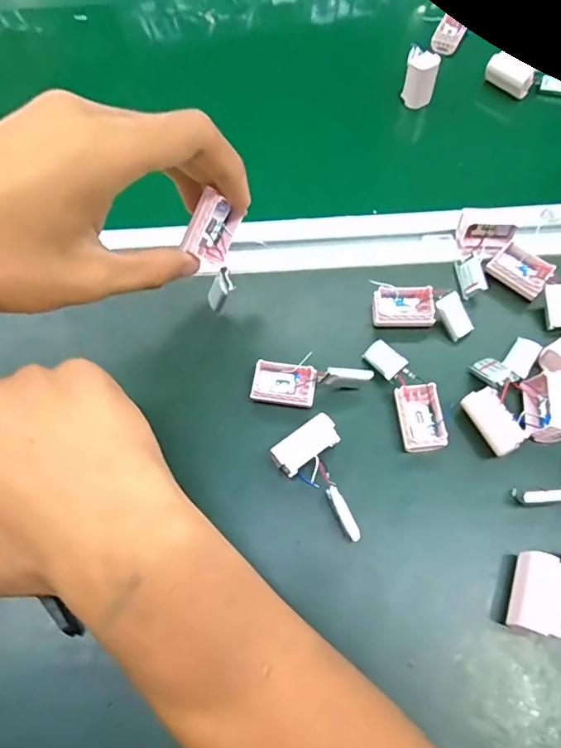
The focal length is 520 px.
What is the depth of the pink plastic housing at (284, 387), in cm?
29.1
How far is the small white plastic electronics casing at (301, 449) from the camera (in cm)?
27.1
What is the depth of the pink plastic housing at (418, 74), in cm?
39.2
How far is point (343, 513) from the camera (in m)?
0.256
